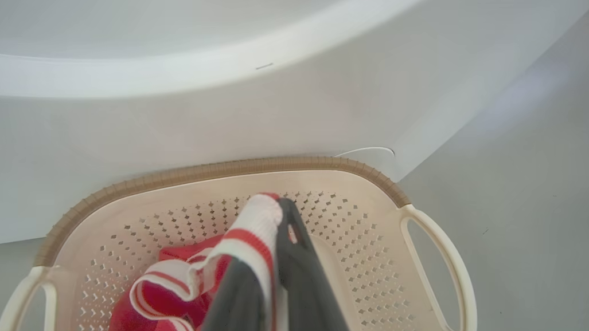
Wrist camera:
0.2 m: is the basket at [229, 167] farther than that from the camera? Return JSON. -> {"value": true}
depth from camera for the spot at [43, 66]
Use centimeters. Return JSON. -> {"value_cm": 15.9}
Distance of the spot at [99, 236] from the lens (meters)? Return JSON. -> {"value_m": 0.207}
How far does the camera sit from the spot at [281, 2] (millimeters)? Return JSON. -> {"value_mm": 162}
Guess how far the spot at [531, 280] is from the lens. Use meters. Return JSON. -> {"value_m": 0.426}
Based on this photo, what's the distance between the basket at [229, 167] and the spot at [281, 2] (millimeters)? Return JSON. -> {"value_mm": 144}
